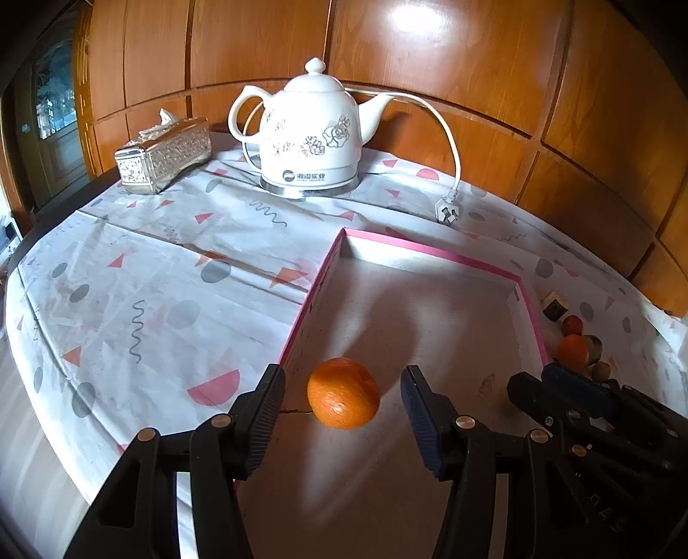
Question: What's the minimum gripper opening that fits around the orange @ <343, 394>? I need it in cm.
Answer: 3.5 centimeters

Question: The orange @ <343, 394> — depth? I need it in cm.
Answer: 12.0 centimeters

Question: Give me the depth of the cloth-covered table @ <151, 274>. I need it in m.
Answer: 0.217 meters

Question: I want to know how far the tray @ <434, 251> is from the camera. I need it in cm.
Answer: 23.6 centimeters

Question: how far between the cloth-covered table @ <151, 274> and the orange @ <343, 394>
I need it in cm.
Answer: 22.8 centimeters

